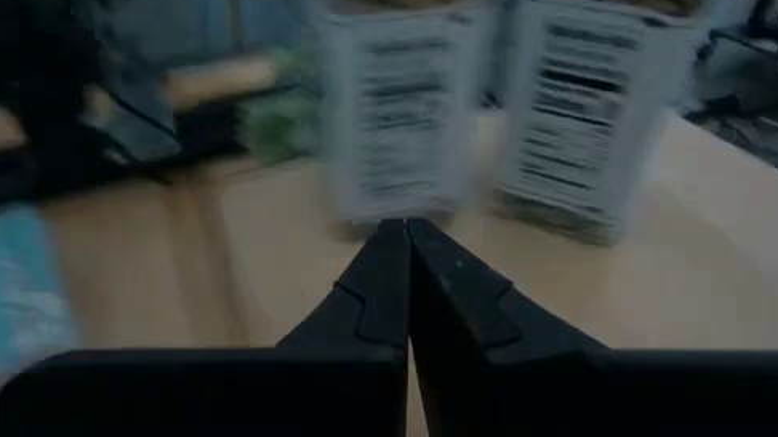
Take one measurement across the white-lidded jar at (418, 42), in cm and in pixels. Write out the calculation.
Actual span ≈ 4.4 cm
Edges: (317, 42), (485, 42)
Span in the image = 485 − 317 = 168 px
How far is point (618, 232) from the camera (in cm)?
16.4
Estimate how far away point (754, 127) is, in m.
1.877
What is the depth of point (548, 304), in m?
0.143
